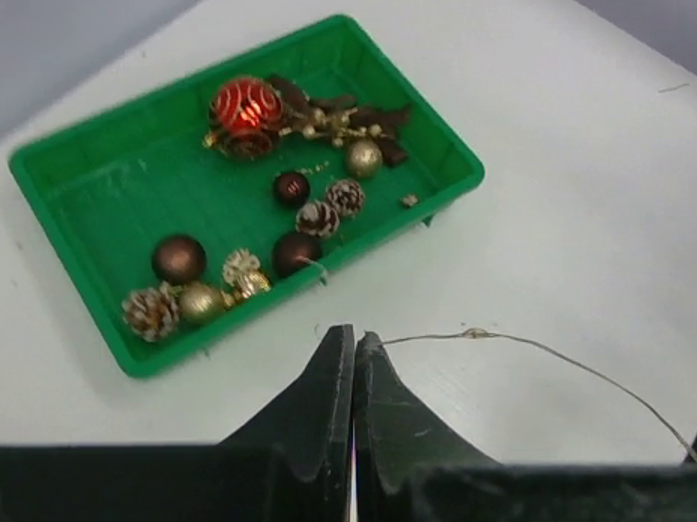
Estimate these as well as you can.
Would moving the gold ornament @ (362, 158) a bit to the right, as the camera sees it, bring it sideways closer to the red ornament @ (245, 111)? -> no
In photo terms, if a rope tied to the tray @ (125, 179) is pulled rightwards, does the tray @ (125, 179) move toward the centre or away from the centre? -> toward the centre
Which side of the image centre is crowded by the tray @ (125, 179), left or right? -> left
